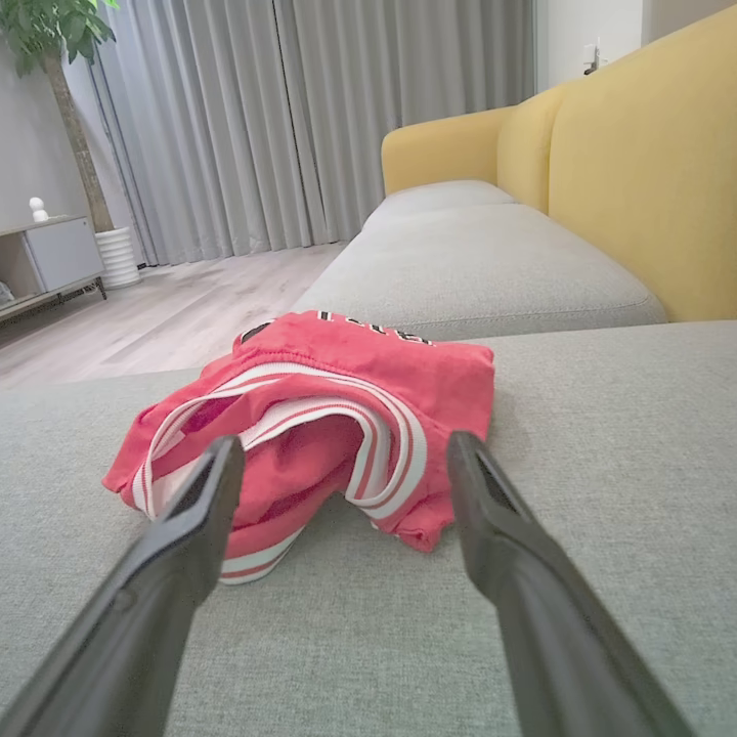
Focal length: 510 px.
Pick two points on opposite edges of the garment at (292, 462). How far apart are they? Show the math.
Physical size ≈ 14.1 cm
Endpoints: (269, 570), (326, 312)
Size in pixels = sqrt((326 - 269)^2 + (570 - 312)^2) = 264 px
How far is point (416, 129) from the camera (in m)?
2.823
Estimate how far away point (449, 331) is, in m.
0.699
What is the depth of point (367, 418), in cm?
21.6
